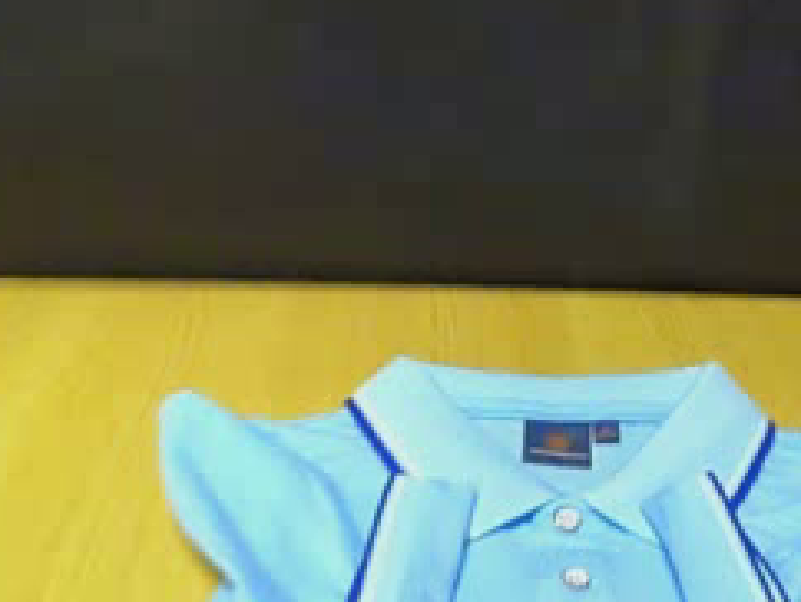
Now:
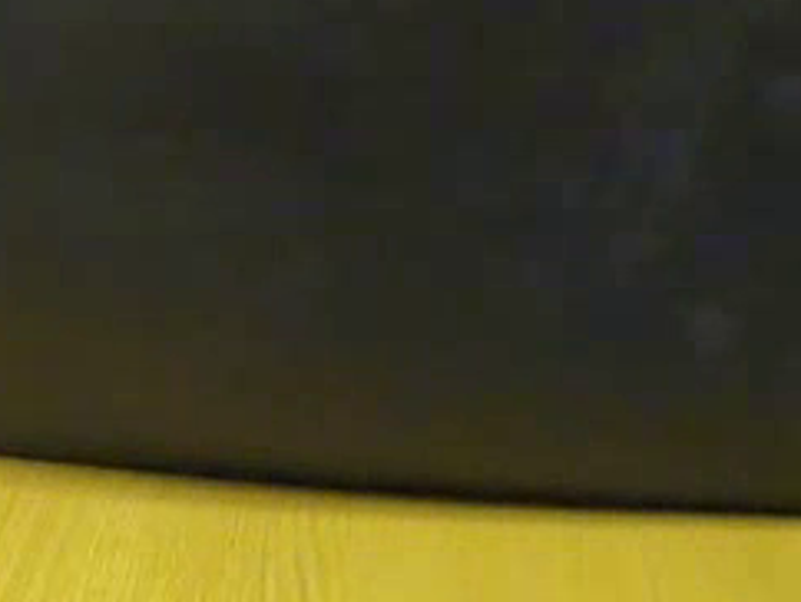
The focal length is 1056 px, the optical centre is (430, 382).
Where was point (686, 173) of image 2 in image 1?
[382, 34]
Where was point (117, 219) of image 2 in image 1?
[61, 98]
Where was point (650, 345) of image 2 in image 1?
[396, 152]
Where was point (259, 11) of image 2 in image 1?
out of view
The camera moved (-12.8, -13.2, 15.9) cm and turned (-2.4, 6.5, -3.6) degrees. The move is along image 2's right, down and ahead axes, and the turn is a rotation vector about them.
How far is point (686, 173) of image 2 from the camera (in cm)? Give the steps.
Same point in image 1: (382, 34)
Lens distortion: too large to triangulate
Depth by eye ≈ 27.5 cm
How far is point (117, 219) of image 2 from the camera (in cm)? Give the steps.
Same point in image 1: (61, 98)
Lens distortion: too large to triangulate
Depth by eye ≈ 27.0 cm
